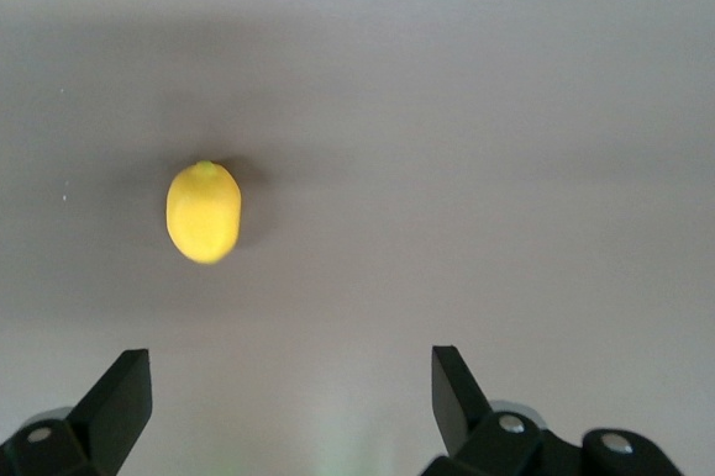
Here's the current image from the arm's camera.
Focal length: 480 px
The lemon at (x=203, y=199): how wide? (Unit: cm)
6.1 cm.

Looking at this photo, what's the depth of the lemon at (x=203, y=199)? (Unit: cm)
38.7 cm.

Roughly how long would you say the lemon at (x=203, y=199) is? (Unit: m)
0.087 m.

